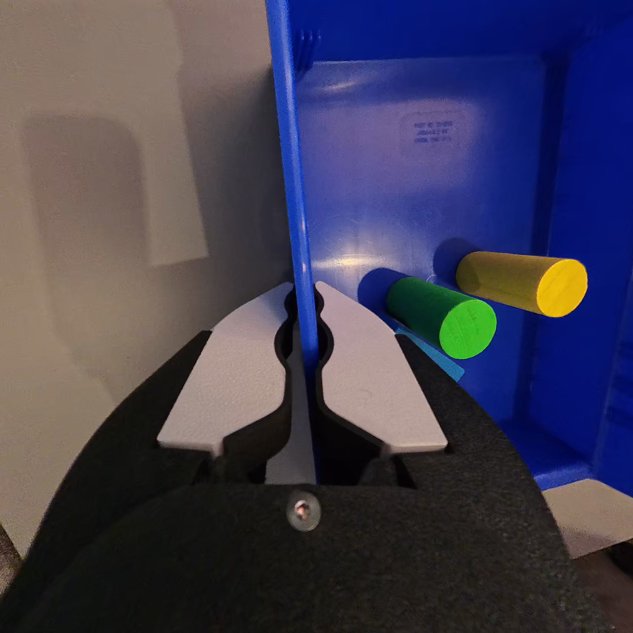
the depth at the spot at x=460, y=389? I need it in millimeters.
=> 80 mm.
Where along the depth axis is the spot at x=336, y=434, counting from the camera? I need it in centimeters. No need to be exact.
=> 7 cm.
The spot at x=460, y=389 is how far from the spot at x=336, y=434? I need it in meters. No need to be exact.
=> 0.03 m.
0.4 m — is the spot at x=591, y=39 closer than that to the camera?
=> Yes.
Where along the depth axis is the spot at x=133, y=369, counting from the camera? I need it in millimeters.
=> 180 mm.
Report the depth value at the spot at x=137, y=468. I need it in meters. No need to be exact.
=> 0.06 m.
